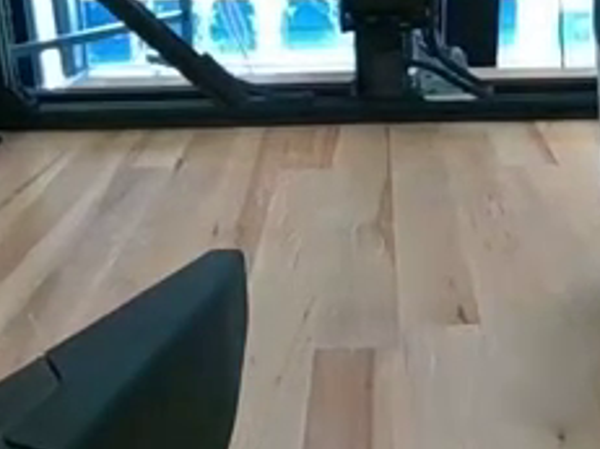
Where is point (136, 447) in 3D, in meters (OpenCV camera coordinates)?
(-0.013, 0.018, 0.073)

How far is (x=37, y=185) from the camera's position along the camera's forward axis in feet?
2.204

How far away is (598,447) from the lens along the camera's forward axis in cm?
36.1

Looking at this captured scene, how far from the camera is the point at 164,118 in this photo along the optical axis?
0.802m

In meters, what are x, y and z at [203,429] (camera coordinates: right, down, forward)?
(-0.010, 0.021, 0.091)

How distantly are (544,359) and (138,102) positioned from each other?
1.694 feet

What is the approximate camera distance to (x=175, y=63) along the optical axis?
2.541 ft

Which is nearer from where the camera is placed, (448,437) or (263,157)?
(448,437)

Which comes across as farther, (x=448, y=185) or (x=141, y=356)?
(x=448, y=185)

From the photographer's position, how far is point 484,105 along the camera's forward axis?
0.764 m

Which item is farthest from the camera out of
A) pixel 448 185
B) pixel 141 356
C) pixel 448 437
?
pixel 448 185

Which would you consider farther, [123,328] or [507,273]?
[507,273]

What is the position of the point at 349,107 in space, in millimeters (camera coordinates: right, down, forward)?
(46, -108, 769)

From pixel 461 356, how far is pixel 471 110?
38.8 centimetres

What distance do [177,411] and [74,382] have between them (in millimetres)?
13

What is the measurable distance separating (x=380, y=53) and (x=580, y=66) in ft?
0.788

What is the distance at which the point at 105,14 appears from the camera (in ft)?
2.641

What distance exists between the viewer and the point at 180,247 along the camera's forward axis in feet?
1.836

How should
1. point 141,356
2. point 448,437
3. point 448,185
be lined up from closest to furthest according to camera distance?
point 141,356
point 448,437
point 448,185

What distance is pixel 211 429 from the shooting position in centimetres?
9.4

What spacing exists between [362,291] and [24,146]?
16.20 inches

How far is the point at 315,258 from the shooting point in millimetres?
532

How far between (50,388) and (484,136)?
0.678m
